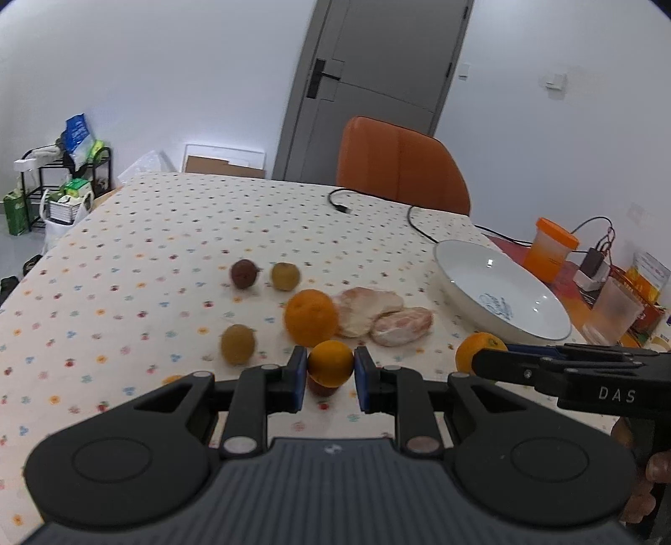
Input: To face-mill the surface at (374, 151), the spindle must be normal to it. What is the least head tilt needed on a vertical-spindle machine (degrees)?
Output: 63 degrees
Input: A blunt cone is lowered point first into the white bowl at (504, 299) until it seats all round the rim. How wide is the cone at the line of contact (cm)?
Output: 20 centimetres
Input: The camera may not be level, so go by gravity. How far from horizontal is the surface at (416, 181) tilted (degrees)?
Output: 72 degrees
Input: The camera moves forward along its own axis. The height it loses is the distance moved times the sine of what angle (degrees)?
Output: 30 degrees
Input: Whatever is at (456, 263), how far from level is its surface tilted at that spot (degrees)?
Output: 37 degrees
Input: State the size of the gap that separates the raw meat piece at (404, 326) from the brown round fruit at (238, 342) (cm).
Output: 10 centimetres
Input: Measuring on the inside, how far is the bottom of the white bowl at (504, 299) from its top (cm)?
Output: 3 centimetres
